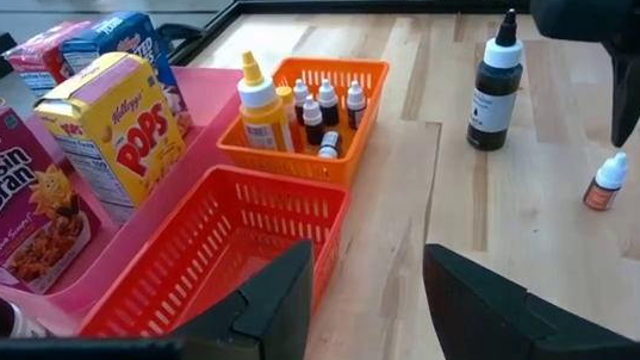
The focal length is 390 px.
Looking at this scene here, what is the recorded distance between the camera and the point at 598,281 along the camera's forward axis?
0.806 ft

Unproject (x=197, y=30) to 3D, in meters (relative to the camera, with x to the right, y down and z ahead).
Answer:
(-0.181, -0.221, 0.582)

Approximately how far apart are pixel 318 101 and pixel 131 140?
177 mm

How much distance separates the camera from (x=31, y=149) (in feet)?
0.908

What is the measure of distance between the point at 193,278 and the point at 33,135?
152 millimetres

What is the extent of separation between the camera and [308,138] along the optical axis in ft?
1.257

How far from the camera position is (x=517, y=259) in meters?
0.267

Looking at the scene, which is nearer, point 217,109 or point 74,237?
point 74,237

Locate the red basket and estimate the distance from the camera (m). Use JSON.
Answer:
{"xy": [223, 253], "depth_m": 0.302}

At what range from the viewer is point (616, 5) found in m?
0.191

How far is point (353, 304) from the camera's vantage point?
0.260 metres

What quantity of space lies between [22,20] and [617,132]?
4214mm

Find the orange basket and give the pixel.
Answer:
[348, 140]

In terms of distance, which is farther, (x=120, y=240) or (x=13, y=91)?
(x=13, y=91)

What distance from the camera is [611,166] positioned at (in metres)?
0.266

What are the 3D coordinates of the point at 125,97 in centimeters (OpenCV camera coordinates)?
(-13.6, -5.8, 27.6)

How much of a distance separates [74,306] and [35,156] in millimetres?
124

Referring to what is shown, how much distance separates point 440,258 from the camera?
0.093 metres

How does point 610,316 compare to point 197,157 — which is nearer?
point 610,316
